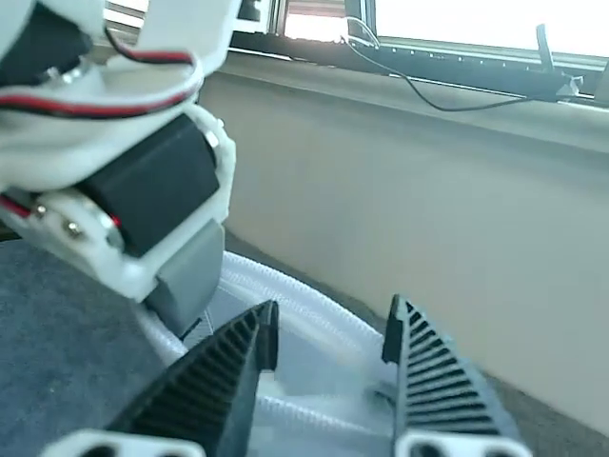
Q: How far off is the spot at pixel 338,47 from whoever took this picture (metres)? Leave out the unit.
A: 0.44
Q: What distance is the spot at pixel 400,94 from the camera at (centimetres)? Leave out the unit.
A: 42
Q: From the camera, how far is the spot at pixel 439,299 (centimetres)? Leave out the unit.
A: 47
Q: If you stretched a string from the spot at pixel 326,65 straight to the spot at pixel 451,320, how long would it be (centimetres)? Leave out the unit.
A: 31
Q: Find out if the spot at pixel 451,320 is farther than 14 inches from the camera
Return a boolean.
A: True
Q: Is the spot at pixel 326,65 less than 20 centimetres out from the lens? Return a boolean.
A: False
